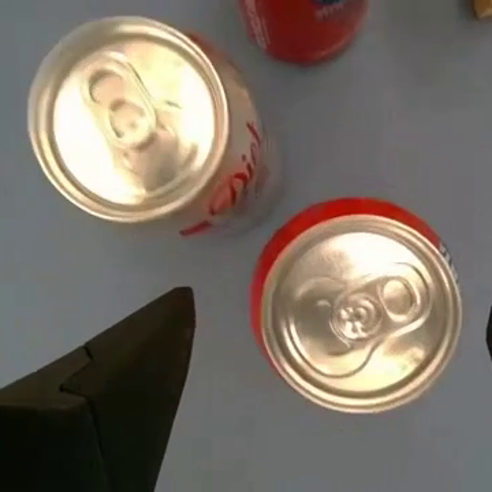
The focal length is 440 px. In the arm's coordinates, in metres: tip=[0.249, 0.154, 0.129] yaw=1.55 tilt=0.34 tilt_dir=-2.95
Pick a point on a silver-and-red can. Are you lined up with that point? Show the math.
Silver-and-red can: at (358, 308)
Where the gripper would land: (349, 311)
Gap right in the picture ≈ 0.003 m
Gap up in the picture ≈ 0.001 m
Picture right, in the arm's axes = (cos(yaw), sin(yaw)) = (cos(1.55), sin(1.55)) = (0.021, 1.000)
Picture up, in the arm's axes = (-sin(yaw), cos(yaw)) = (-1.000, 0.021)
Move = gap right × picture right + gap up × picture up = 0.003 × (0.021, 1.000) + 0.001 × (-1.000, 0.021) = (-0.001, 0.003) m
New position = tip + move = (0.249, 0.154) + (-0.001, 0.003) = (0.248, 0.157) m
Length of the move = √((-0.001)² + 0.003²) = 0.003 m
Lined up (within 0.02 m)? 0.003 < 0.02, so yes
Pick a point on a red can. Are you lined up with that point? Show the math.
Red can: at (304, 29)
Where the gripper would land: (349, 311)
Gap right in the picture ≈ -0.018 m
Gap up in the picture ≈ 0.109 m
Picture right, in the arm's axes = (cos(yaw), sin(yaw)) = (cos(1.55), sin(1.55)) = (0.021, 1.000)
Picture up, in the arm's axes = (-sin(yaw), cos(yaw)) = (-1.000, 0.021)
Move = gap right × picture right + gap up × picture up = -0.018 × (0.021, 1.000) + 0.109 × (-1.000, 0.021) = (-0.109, -0.016) m
New position = tip + move = (0.249, 0.154) + (-0.109, -0.016) = (0.140, 0.138) m
Length of the move = √((-0.109)² + (-0.016)²) = 0.110 m
Lined up (within 0.02 m)? 0.110 ≥ 0.02, so no
